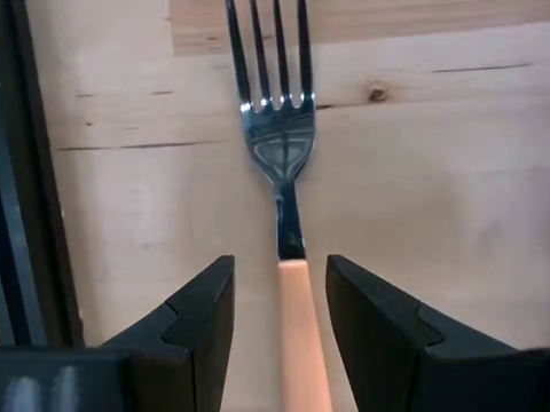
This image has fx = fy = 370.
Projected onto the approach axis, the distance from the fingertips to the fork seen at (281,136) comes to 24 mm.
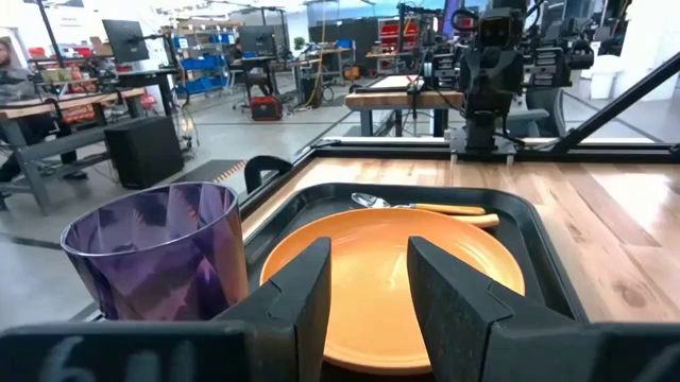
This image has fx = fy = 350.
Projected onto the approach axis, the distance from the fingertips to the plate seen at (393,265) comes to 240 mm.
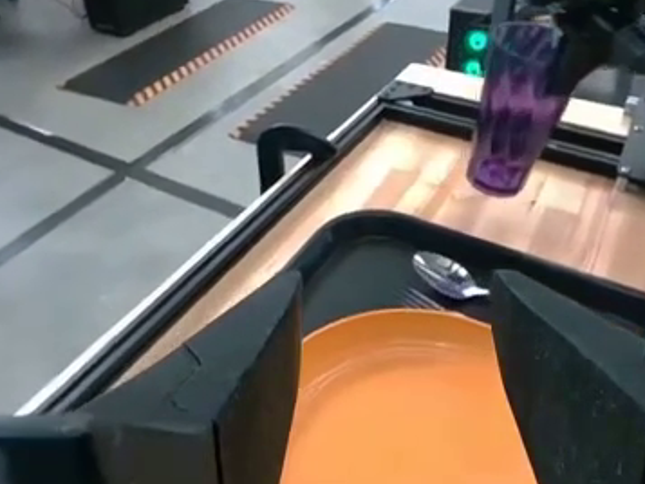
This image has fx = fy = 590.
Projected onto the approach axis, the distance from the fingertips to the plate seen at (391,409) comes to 260 mm.
